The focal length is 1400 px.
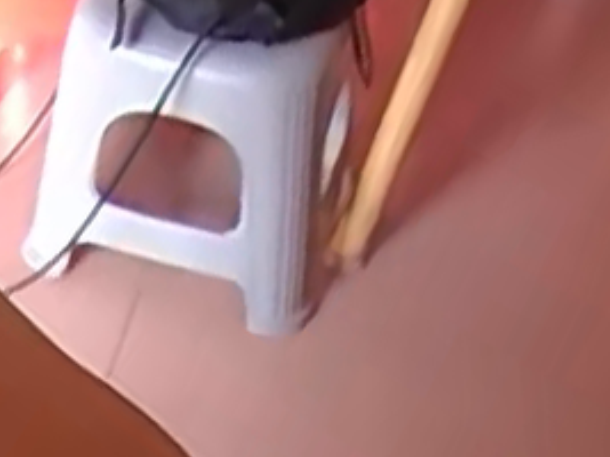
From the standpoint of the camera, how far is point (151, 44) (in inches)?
50.90

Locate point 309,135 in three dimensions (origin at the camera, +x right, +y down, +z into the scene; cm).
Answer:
(0.5, -9.2, 139.8)

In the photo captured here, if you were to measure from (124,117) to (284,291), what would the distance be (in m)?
0.238

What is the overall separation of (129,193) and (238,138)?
0.127m

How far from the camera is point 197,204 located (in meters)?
1.366

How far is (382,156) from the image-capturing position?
1.519 meters

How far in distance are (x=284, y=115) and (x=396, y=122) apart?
205 millimetres

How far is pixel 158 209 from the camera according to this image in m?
1.372

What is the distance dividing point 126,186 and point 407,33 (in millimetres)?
331

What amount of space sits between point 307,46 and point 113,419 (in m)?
0.980

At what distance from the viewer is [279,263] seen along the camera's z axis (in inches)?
54.90

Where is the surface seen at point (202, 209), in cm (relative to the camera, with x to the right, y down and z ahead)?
(-10.0, -1.9, 136.2)

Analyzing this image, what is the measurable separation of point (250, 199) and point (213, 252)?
0.304 ft

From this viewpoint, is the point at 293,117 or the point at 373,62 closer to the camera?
the point at 293,117

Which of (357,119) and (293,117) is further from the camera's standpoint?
(357,119)

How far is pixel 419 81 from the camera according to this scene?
146.7cm

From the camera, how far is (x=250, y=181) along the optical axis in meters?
1.348

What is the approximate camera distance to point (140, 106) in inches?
51.82

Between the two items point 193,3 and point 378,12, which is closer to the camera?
point 193,3

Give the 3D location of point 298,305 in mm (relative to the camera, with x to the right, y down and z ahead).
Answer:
(-7, 77, 1428)

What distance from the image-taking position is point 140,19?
50.80 inches
